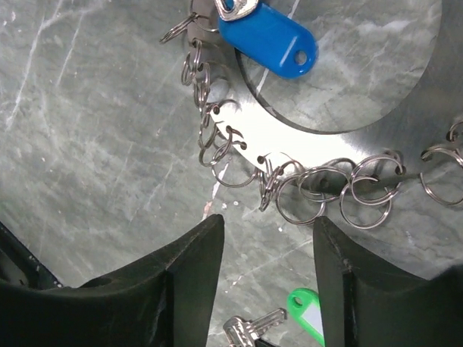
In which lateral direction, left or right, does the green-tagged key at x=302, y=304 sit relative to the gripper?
Right
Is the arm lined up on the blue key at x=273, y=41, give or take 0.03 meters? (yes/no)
No
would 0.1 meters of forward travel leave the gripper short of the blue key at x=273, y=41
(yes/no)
No
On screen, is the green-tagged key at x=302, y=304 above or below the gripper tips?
Below
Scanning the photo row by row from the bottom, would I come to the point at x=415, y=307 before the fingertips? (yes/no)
Yes
